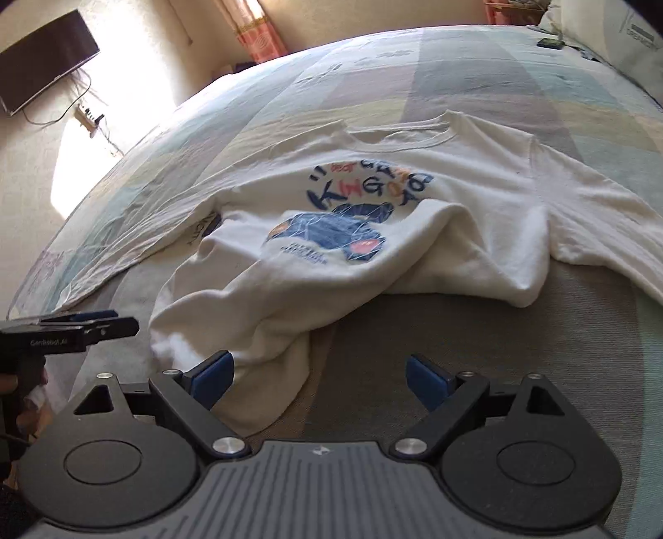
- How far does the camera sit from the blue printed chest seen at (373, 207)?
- The photo places the blue printed chest seen at (373, 207) at a depth of 28cm.
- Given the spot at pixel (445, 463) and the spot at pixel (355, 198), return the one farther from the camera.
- Comparing the spot at pixel (355, 198) and the spot at pixel (445, 463), the more distant object is the spot at pixel (355, 198).
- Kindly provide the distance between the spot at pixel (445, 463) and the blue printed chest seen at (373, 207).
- The blue printed chest seen at (373, 207) lies at a distance from the spot at pixel (445, 463) of about 26cm.
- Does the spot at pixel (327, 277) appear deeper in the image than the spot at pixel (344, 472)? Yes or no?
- yes
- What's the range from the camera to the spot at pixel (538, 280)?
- The distance between the lens and the spot at pixel (538, 280) is 17cm.
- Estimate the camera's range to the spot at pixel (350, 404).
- Looking through the camera, the spot at pixel (350, 404) is about 19cm away.
